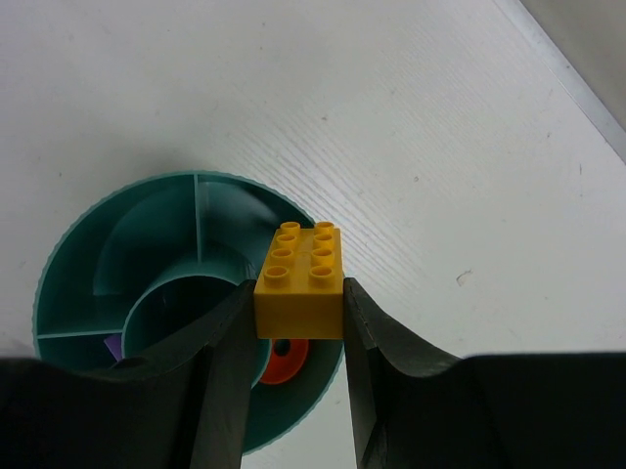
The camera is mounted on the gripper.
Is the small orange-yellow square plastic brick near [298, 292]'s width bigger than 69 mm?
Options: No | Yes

No

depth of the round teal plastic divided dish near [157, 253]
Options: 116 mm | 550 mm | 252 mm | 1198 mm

252 mm

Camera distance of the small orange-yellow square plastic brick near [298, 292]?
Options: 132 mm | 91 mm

132 mm

